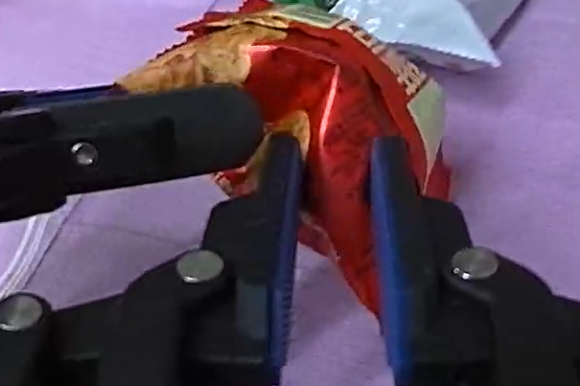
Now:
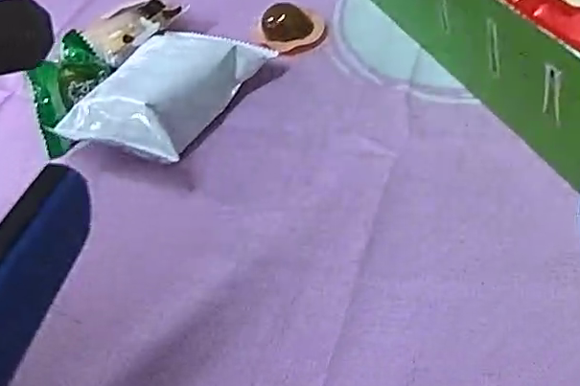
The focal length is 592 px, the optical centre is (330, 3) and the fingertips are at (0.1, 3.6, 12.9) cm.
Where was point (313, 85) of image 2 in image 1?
out of view
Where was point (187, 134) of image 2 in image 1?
[490, 30]
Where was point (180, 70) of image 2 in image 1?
out of view
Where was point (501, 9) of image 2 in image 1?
out of view
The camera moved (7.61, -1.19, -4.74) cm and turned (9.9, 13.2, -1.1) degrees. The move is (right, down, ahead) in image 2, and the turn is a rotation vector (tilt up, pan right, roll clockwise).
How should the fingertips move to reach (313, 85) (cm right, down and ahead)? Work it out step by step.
In image 1: out of view, so can't triangulate
Depth: about 29.7 cm
Right of the camera = (x - centre x) * depth / focal length = (313 - 330) * 29.7 / 592 = -0.9 cm
Down from the camera = (y - centre y) * depth / focal length = (85 - 3) * 29.7 / 592 = 4.1 cm
From the fingertips = (right, down, depth) - fingertips = (-0.9, 4.1, 29.7) - (0.1, 3.6, 12.9) = (-1.0, 0.5, 16.8) cm
If I closed now, would that point be between the fingertips? no
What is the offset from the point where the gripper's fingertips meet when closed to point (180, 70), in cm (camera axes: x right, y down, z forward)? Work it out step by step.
In image 1: out of view, so can't triangulate
Depth: about 26.9 cm
Right of the camera: about -7.0 cm
Down from the camera: about 3.1 cm
From the fingertips = (right, down, depth) - fingertips = (-7.0, 3.1, 26.9) - (0.1, 3.6, 12.9) = (-7.1, -0.5, 14.0) cm
If I closed now, would that point be between the fingertips? no
